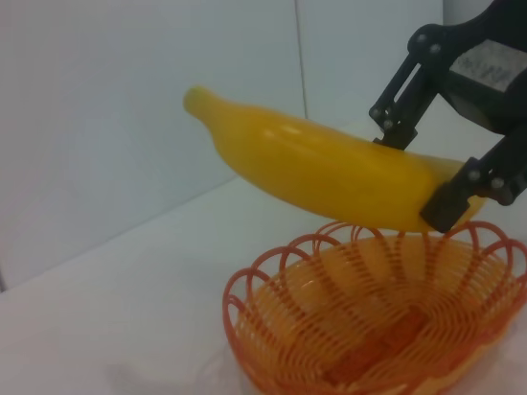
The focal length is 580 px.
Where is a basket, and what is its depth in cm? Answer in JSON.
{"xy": [380, 313], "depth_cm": 33.2}
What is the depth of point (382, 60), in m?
0.794
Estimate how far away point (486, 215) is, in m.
0.461
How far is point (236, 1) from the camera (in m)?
0.573
